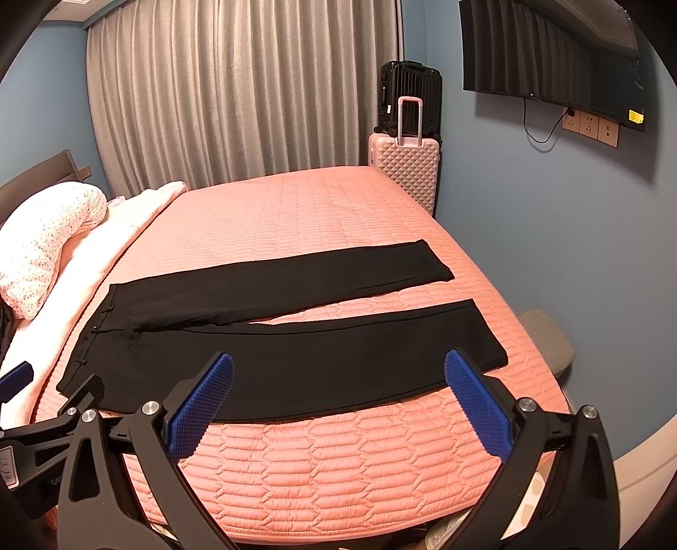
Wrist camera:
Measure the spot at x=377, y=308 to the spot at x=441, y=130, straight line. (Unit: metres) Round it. Around 1.51 metres.
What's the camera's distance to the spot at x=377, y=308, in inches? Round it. Around 20 inches.
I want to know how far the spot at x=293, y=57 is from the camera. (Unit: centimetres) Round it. Around 129 centimetres.
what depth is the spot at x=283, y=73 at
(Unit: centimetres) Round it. Around 135 centimetres.
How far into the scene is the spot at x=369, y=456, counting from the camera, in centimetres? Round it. Around 28 centimetres.
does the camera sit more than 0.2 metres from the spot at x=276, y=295 Yes.
